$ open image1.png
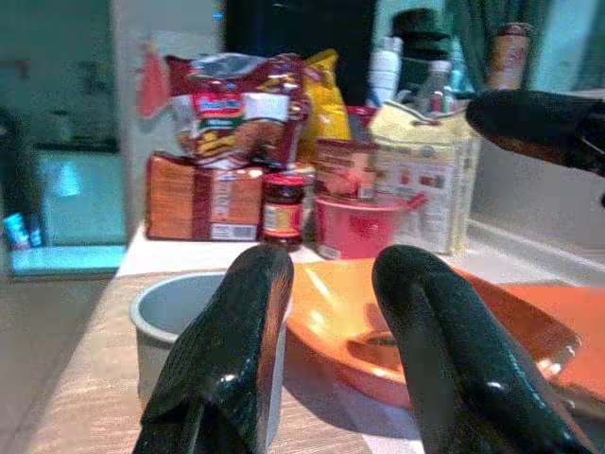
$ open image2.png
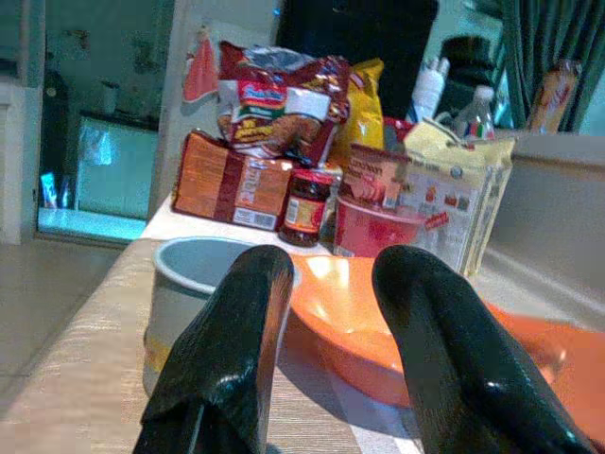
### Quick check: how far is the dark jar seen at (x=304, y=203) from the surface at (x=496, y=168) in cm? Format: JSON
{"estimate_cm": 26.4}

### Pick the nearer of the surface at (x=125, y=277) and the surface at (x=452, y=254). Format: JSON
{"estimate": "surface at (x=125, y=277)"}

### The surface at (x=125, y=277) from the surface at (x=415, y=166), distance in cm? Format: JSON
{"estimate_cm": 42.3}

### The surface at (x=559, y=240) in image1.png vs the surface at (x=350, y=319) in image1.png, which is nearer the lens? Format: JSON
{"estimate": "surface at (x=350, y=319) in image1.png"}

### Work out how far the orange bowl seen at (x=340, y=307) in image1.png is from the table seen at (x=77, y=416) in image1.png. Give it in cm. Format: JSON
{"estimate_cm": 19.4}

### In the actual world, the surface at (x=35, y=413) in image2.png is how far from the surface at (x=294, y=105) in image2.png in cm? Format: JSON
{"estimate_cm": 44.8}

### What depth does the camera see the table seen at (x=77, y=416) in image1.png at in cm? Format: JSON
{"estimate_cm": 21.7}

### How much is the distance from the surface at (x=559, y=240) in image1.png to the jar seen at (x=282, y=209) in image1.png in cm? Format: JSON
{"estimate_cm": 37.5}

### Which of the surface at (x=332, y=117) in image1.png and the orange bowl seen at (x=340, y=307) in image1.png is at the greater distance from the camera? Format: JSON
{"estimate": "surface at (x=332, y=117) in image1.png"}

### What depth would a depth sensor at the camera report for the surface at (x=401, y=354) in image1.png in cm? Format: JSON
{"estimate_cm": 8.9}

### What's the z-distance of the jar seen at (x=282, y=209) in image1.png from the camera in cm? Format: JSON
{"estimate_cm": 52.8}

